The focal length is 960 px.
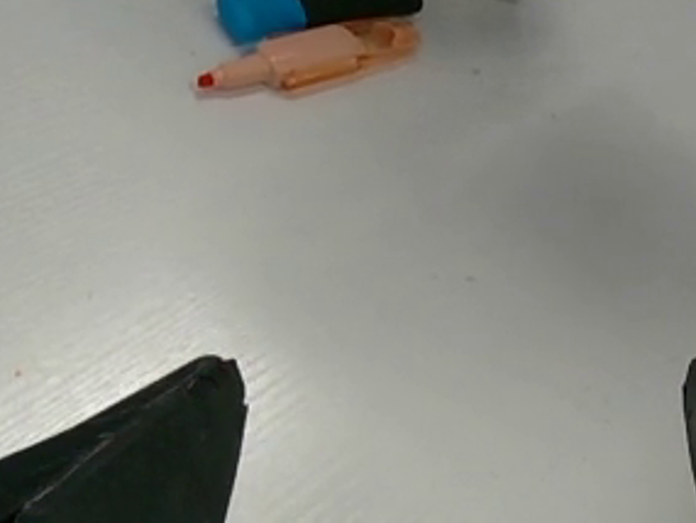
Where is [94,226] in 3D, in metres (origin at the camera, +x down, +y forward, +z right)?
(-0.013, 0.359, -0.089)

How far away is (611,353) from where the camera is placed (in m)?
0.393

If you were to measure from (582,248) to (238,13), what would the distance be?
183mm

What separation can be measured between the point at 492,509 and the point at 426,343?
69mm

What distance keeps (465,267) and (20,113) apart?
0.591 ft

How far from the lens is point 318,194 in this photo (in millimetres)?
398

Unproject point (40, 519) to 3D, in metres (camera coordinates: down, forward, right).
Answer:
(0.023, 0.091, -0.027)

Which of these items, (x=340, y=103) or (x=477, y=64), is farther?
(x=477, y=64)

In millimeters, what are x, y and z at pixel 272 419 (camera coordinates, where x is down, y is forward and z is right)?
(54, 333, -25)

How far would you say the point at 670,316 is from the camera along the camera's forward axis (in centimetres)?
41.5

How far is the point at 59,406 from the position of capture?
0.316 meters

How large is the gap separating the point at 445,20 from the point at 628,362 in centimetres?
20.5

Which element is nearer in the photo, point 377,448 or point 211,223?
point 377,448

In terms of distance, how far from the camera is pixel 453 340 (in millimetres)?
374

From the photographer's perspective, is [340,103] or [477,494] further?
[340,103]

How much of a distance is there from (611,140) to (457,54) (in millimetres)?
90

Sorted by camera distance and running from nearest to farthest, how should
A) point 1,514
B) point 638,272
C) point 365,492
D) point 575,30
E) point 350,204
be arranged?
point 1,514 < point 365,492 < point 350,204 < point 638,272 < point 575,30

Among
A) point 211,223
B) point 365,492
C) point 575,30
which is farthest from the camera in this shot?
point 575,30

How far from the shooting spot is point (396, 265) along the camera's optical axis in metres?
0.388

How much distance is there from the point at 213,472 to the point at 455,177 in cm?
30.2

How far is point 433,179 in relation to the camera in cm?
42.2

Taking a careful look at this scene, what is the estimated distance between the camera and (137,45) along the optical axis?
0.417 metres

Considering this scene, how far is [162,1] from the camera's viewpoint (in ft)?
1.433
